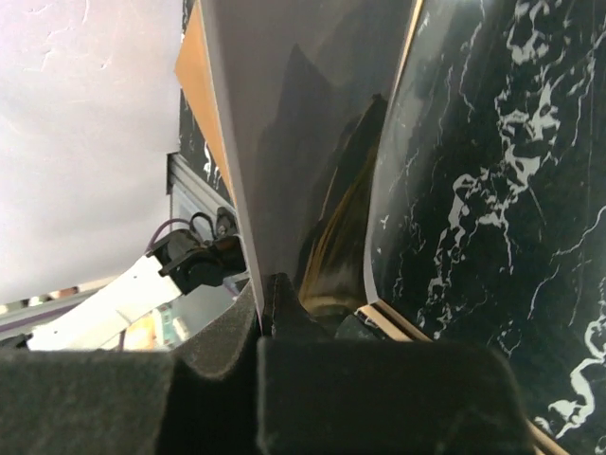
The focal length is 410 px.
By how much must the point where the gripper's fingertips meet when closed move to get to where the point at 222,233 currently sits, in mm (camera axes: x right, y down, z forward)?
(-130, -8, 570)

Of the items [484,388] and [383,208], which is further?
[383,208]

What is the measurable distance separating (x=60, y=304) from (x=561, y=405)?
85.4 cm

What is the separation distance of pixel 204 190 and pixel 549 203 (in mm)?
579

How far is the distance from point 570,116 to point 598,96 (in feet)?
0.064

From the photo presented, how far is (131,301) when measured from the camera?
21.44 inches

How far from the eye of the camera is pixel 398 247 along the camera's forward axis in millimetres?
431

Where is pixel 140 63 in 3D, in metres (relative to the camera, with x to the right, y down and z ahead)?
(-0.284, -0.287, 0.708)

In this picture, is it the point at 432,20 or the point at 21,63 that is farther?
the point at 21,63

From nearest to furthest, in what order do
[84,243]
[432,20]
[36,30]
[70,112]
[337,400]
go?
[337,400], [432,20], [36,30], [70,112], [84,243]

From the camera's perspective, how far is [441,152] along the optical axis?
371mm

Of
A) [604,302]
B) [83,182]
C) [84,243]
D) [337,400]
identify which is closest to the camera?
[337,400]

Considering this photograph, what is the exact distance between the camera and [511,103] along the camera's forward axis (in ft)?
1.042

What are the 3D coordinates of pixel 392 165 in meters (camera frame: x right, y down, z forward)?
(0.089, -0.062, 0.415)

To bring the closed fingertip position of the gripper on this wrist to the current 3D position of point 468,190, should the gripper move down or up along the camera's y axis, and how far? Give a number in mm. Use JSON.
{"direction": "up", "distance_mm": 51}

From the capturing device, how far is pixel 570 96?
0.942ft

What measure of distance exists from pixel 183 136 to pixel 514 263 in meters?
0.632

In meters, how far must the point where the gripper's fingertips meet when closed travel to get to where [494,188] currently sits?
0.261

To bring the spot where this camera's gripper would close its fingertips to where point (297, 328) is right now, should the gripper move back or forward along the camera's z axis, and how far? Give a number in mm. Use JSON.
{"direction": "back", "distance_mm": 59}

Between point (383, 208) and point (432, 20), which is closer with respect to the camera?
point (432, 20)

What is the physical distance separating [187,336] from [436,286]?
2.469ft

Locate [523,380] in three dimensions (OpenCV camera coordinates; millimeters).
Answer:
(189, 131, 355)

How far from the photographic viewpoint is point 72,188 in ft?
2.450

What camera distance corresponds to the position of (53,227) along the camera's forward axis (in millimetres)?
763

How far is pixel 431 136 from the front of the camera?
37.5 centimetres

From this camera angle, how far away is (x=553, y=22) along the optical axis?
286 millimetres

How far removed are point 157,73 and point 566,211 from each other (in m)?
0.679
